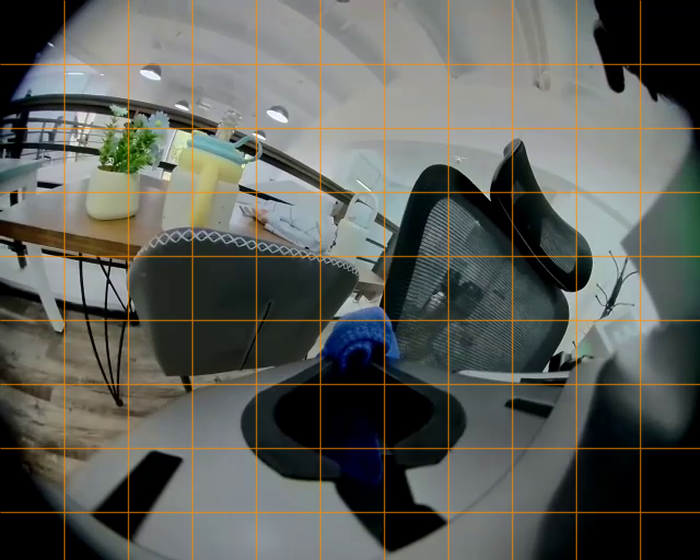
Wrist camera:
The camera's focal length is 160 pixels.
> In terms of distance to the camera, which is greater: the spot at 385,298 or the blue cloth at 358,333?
spot at 385,298
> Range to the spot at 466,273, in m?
0.20
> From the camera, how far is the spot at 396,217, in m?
3.82
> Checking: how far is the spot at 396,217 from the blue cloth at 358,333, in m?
4.17
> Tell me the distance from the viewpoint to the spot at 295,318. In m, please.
0.25
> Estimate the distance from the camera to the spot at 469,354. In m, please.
0.22
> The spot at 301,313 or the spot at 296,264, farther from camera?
spot at 301,313
